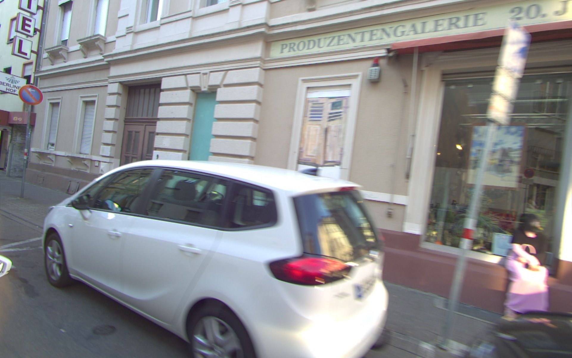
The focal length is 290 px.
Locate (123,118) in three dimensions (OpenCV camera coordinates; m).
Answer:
(-5.54, -2.24, 9.94)

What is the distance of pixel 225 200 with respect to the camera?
2281 mm

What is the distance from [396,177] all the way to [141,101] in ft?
29.2

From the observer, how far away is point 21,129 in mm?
15083

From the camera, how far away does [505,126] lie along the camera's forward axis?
2974mm

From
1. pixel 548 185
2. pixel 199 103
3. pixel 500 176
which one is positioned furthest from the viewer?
pixel 548 185

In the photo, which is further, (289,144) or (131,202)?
(289,144)

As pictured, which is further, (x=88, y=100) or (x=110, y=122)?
(x=88, y=100)

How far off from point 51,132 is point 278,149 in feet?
39.2

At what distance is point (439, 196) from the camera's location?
18.1ft

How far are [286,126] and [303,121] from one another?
1.33 feet

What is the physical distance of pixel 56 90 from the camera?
12.4 meters

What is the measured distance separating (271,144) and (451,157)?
10233 mm

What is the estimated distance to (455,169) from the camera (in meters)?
14.6

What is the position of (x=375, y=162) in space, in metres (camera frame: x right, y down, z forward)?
(1.63, -0.44, 5.43)

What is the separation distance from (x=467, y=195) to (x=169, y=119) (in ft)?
44.2

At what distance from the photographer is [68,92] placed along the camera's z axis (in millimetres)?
11881

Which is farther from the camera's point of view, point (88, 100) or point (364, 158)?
point (88, 100)

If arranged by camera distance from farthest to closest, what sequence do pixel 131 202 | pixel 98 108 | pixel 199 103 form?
pixel 98 108 → pixel 199 103 → pixel 131 202

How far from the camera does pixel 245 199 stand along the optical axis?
7.32 feet

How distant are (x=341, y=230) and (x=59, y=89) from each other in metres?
14.2

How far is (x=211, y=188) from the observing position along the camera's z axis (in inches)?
90.2

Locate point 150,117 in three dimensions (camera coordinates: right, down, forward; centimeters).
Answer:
(-429, -209, 924)
